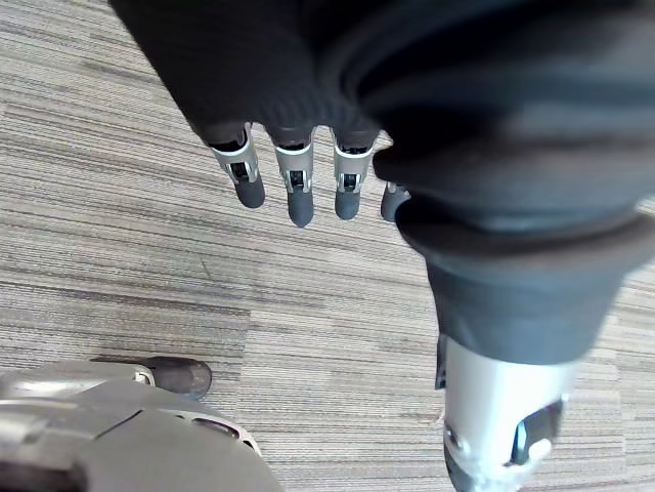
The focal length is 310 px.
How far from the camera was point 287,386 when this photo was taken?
519mm

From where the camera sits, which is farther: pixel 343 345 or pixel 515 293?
pixel 343 345

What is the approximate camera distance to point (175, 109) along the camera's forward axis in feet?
1.756

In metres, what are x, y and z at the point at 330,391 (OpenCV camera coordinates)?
(-0.012, 0.235, 0.538)

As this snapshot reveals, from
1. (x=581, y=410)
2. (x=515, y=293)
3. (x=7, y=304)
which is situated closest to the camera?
(x=515, y=293)

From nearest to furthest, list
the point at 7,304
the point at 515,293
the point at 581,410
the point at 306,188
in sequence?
the point at 515,293
the point at 306,188
the point at 7,304
the point at 581,410

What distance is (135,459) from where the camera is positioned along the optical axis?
112 millimetres

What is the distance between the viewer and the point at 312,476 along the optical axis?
50.9 centimetres

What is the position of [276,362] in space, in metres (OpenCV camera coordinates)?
(-0.101, 0.179, 0.521)

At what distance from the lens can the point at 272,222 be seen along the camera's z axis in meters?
0.556

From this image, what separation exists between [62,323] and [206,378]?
0.218 m

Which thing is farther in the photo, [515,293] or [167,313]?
[167,313]

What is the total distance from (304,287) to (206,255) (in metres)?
0.174

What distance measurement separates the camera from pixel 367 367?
0.563 meters

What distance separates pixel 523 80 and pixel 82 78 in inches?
27.39

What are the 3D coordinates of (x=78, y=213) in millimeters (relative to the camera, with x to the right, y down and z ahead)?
(-396, -65, 471)

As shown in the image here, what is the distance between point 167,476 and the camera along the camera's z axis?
4.14 inches

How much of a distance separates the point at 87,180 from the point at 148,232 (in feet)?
0.393

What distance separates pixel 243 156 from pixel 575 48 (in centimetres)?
12.3

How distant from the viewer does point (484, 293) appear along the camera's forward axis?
56mm

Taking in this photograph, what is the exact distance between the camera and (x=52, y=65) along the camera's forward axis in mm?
493

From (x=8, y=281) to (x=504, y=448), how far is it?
0.623 meters

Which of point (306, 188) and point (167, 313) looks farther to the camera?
point (167, 313)
